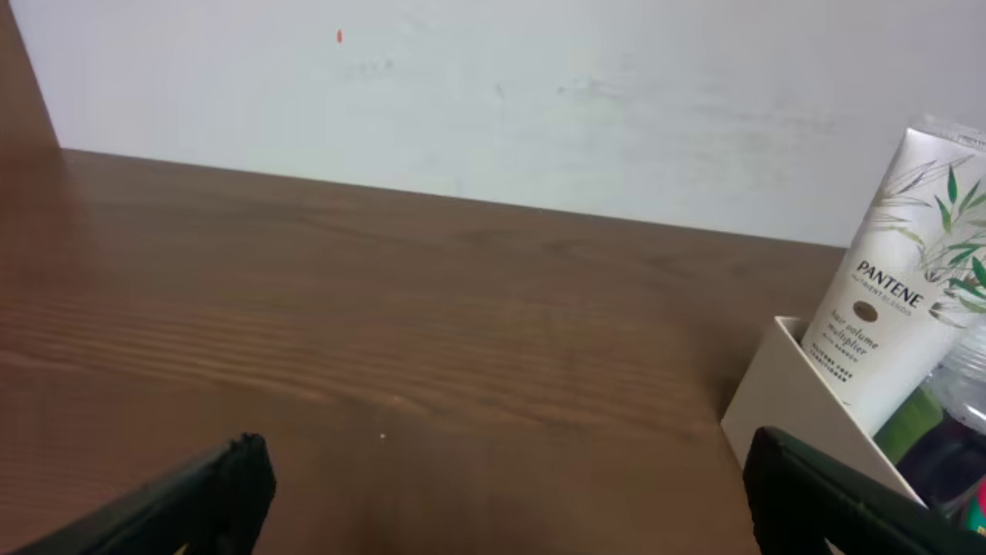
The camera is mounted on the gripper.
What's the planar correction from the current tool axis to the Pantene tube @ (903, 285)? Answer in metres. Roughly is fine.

In the tool frame, pointing the fingers straight at the Pantene tube @ (903, 285) calls for a shift of 0.18 metres right and 0.03 metres down.

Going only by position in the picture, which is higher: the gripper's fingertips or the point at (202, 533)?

In the picture, the gripper's fingertips appear higher than the point at (202, 533).

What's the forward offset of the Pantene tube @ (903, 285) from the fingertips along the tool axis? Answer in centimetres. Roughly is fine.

Looks like 13 centimetres.

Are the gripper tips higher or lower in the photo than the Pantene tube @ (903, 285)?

The gripper tips are lower in the photo.

